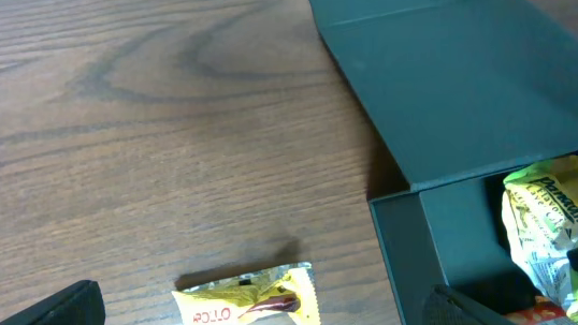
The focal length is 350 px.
**Question:** If the end effector travels 30 centimetres straight along where it's pointed, does it stop short of the yellow packet located at 220,305? Yes or no?
**Answer:** No

**Question:** If the end effector travels 30 centimetres straight along where it's pointed, does it stop short of the lid? Yes or no?
**Answer:** No

**Question:** If the end effector travels 6 centimetres straight along where it's pointed, does it stop short of the Apollo packet located at 552,194? Yes or no?
**Answer:** Yes

